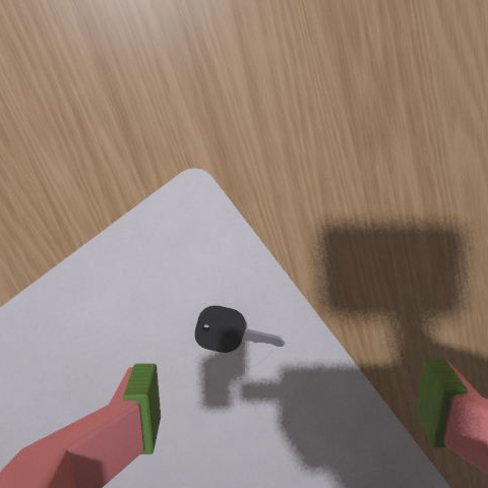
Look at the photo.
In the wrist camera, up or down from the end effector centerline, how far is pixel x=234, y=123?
Up: 68 millimeters
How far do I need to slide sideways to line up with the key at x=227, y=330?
Left: 21 millimeters
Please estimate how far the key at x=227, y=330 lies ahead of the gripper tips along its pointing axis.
Approx. 94 millimeters
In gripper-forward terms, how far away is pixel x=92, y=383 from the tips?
Approx. 98 millimeters
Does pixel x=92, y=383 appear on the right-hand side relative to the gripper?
No
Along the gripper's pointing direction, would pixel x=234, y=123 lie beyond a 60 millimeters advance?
Yes
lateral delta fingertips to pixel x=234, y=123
Left: 16 millimeters
